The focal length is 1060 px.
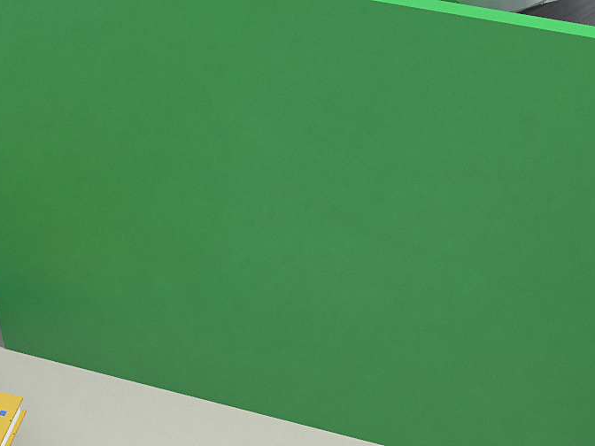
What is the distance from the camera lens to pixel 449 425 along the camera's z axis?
445mm

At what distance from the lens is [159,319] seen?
0.45 meters

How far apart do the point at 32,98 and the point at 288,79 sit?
101 millimetres

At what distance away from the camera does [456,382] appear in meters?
0.43

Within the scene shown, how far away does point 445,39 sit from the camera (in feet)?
1.06

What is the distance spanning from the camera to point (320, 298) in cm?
41.5

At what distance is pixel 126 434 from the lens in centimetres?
46.7

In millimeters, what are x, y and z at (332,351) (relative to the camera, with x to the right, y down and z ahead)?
(14, 53, 434)

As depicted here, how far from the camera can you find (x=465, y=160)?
351 mm

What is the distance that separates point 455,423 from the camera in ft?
1.45

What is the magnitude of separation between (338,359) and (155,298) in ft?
0.26

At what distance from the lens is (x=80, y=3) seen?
1.151ft

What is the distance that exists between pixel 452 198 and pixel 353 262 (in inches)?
2.04

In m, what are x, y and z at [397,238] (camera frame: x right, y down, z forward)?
(0.036, 0.006, 0.382)

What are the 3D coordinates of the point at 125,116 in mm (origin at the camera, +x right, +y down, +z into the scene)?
(-62, -38, 379)
